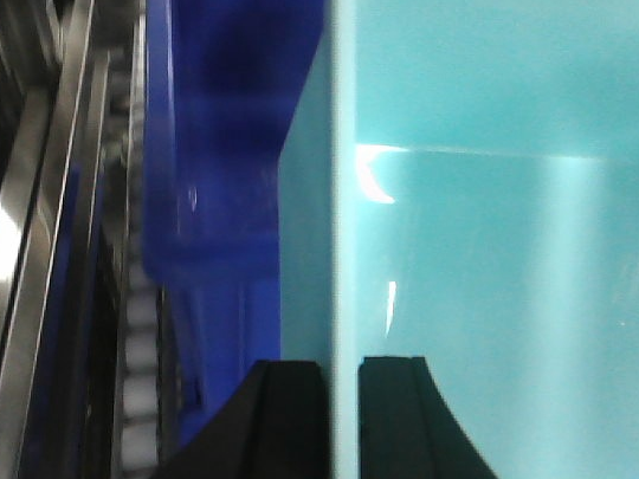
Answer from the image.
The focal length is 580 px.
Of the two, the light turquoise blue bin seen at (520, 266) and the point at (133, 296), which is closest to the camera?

light turquoise blue bin seen at (520, 266)

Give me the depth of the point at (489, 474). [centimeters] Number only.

7.7

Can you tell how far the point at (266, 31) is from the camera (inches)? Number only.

24.9

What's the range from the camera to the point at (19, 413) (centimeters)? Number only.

38.8

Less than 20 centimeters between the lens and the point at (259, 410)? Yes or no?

Yes

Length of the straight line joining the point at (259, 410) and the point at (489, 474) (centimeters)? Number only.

3.6

